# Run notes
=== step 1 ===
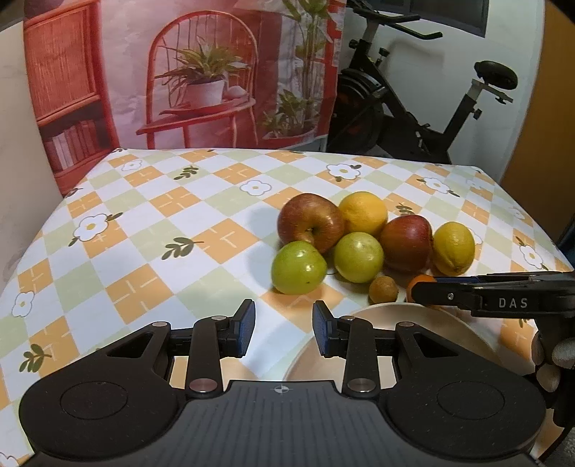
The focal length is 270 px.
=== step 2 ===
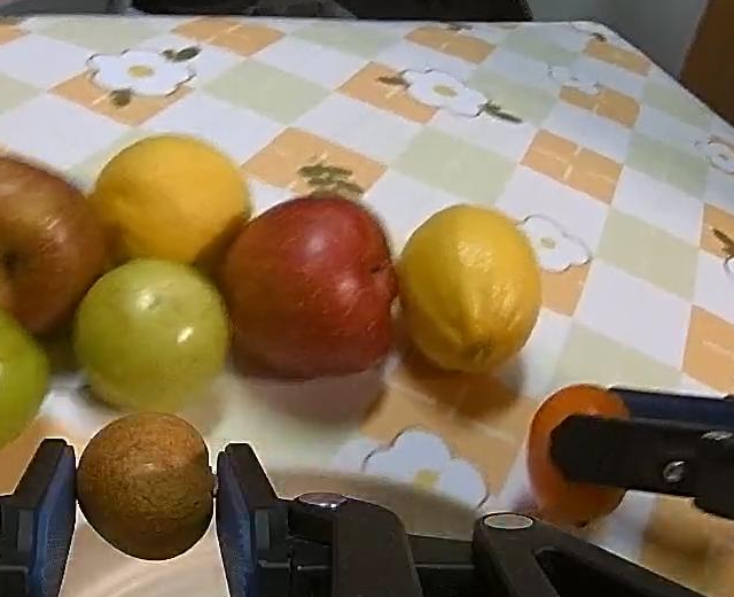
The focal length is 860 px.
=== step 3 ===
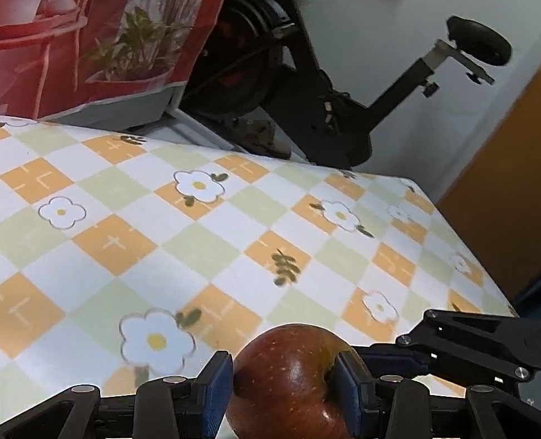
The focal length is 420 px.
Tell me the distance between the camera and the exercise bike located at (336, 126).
128.4 centimetres
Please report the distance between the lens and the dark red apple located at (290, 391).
14.1 centimetres
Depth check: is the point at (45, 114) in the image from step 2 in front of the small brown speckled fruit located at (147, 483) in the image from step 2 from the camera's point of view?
no
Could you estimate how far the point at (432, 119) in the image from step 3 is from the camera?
140.0 centimetres
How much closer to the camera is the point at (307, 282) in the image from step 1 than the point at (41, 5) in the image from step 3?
45.2 centimetres
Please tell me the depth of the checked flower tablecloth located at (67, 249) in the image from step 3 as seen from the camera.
31.0 centimetres
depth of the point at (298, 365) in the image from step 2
27.8 centimetres
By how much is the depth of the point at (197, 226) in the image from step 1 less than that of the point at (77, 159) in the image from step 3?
9.3 centimetres
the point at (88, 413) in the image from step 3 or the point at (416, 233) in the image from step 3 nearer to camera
the point at (88, 413) in the image from step 3
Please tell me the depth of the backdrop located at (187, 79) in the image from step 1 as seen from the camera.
67.2 centimetres
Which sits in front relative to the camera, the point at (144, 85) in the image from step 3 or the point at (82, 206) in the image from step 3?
the point at (82, 206) in the image from step 3
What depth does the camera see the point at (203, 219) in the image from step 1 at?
31.5 centimetres
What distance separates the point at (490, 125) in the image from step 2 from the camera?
48.5 centimetres
